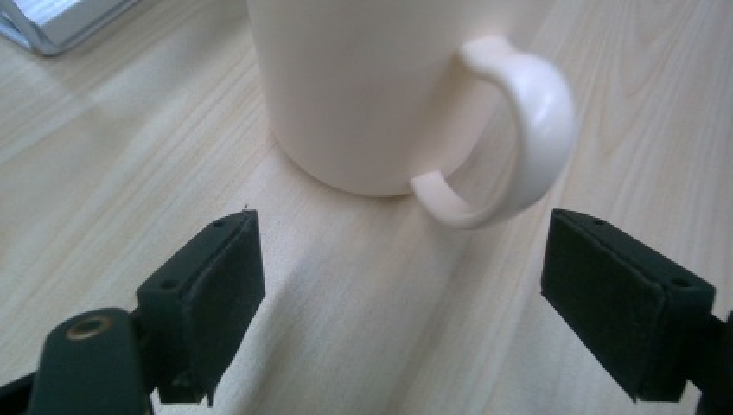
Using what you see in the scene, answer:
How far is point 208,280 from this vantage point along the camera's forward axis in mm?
69

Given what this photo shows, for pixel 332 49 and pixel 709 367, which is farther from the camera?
pixel 332 49

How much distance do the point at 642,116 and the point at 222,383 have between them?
0.209 m

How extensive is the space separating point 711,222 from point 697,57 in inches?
4.03

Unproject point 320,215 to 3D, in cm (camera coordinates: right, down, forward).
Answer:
(-1.7, 0.3, 13.8)

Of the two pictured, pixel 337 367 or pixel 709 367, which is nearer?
pixel 709 367

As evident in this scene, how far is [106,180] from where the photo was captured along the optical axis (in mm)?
135

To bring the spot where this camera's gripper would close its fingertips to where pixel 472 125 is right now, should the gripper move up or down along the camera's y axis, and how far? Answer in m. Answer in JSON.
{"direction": "up", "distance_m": 0.030}

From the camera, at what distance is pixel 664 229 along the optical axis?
15.2cm

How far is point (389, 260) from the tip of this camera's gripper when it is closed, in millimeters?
23

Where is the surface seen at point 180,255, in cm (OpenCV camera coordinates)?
(-3.7, 0.9, 7.4)

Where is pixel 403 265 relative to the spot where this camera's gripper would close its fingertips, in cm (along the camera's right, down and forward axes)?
(0.4, 1.3, 2.0)

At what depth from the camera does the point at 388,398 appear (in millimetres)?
115

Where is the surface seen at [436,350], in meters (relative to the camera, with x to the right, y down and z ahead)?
(0.023, 0.047, 0.123)

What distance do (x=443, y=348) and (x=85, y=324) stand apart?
0.098 metres

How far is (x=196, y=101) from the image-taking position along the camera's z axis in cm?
15.4

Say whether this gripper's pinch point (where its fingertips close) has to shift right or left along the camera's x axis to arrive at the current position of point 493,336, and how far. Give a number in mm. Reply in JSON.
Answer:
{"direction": "right", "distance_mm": 33}

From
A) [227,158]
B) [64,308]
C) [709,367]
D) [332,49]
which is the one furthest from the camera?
[227,158]

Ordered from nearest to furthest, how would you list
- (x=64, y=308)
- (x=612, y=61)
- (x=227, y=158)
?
1. (x=64, y=308)
2. (x=227, y=158)
3. (x=612, y=61)

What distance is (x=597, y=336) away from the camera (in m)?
0.078

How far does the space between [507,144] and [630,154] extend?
0.188 feet

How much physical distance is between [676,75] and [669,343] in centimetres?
19.2

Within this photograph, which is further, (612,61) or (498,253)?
(612,61)

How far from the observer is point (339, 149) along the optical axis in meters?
0.114

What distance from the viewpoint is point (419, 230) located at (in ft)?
0.459

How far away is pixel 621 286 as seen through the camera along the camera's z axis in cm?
7.1

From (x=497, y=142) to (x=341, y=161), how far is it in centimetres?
7.7
